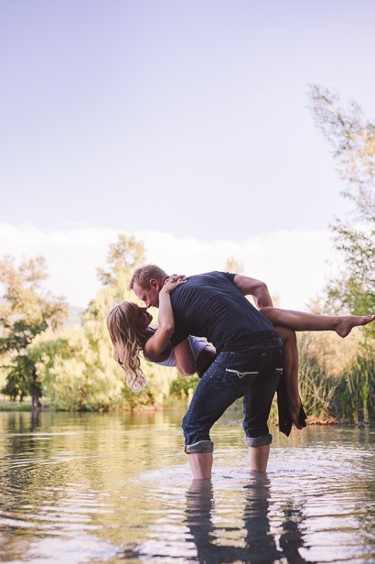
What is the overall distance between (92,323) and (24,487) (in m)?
17.5

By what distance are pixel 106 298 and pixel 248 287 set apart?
60.6 feet

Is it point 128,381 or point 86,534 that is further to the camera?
point 128,381

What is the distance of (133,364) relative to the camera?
404 cm

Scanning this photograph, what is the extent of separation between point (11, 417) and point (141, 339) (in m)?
13.5

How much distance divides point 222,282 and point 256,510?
4.13ft

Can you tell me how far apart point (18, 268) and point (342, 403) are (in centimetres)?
2230

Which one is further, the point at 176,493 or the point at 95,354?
the point at 95,354

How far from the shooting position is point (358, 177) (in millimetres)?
10769

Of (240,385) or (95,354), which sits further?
(95,354)

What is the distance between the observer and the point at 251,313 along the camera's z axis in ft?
12.3

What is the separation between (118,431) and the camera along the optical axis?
10013 millimetres

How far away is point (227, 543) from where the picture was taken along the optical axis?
8.07ft

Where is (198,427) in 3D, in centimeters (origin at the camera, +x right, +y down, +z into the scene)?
(5, 76, 377)

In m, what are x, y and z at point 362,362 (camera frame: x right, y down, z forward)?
(2.50, 1.14, 10.34)

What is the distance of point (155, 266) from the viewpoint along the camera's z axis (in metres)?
4.06

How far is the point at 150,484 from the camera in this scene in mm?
4042

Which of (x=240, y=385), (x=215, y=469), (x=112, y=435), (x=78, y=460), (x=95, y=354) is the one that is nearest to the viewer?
(x=240, y=385)

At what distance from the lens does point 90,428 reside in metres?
11.2

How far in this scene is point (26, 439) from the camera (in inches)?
336

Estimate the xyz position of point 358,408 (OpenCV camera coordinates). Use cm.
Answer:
(249, 185, 1054)

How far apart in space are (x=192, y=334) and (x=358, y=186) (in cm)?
739

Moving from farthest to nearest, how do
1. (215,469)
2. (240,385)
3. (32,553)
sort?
(215,469) → (240,385) → (32,553)
